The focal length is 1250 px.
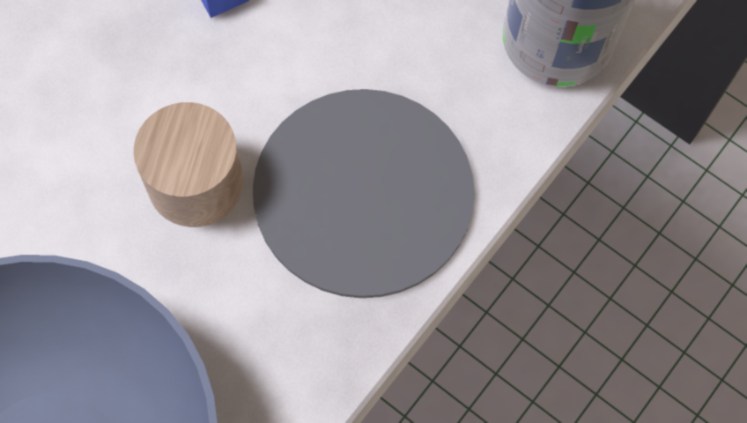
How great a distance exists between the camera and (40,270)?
1.647 feet

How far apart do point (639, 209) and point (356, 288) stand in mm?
992

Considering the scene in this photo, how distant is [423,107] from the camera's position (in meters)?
0.577

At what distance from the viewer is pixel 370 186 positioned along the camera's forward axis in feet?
1.847

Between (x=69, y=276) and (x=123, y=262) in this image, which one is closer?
(x=69, y=276)

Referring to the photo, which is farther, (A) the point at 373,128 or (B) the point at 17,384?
(A) the point at 373,128

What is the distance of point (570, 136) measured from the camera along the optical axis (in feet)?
1.895

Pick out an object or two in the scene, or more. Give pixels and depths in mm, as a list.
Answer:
- cylinder [189,164]: 528 mm

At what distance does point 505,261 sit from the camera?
1.459 metres

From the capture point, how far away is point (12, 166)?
568 mm

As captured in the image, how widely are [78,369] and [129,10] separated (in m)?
0.176

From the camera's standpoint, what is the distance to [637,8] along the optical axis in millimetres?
602

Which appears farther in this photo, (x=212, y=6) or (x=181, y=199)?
(x=212, y=6)

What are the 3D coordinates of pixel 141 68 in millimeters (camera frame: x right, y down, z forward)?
(-109, -67, 586)

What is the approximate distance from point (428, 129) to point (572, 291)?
0.907 m

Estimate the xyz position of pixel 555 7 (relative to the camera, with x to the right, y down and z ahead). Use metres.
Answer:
(0.076, -0.085, 0.519)

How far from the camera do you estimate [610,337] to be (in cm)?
142.9

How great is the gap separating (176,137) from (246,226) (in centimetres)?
5.4
